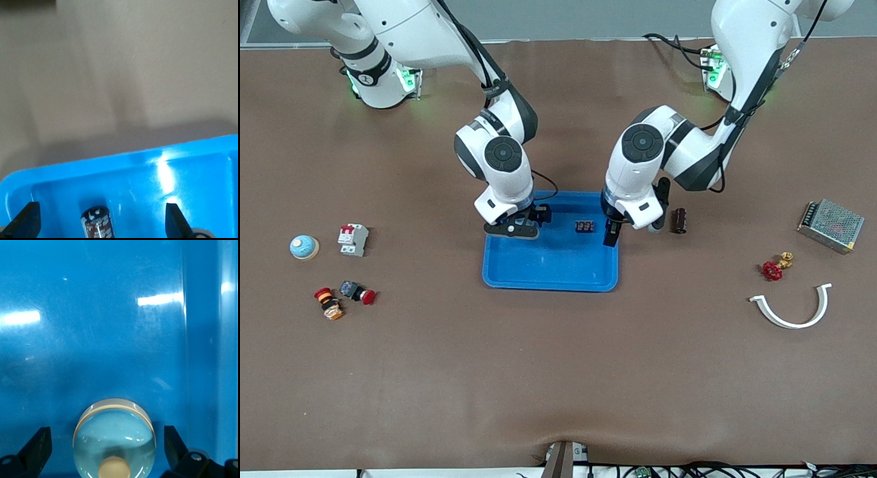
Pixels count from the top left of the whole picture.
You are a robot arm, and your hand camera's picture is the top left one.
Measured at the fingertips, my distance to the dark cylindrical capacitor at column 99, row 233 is 6 centimeters.
